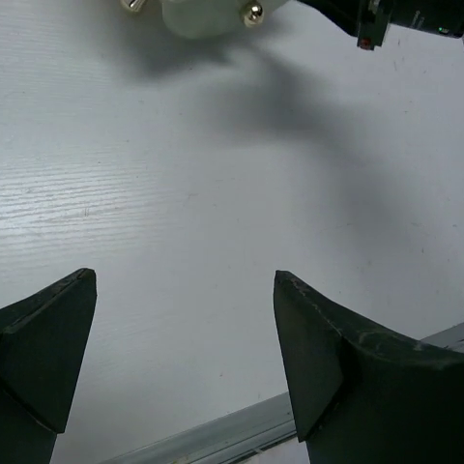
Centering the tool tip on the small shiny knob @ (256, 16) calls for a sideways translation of 6 centimetres right.
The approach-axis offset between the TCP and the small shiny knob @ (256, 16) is 30 centimetres.
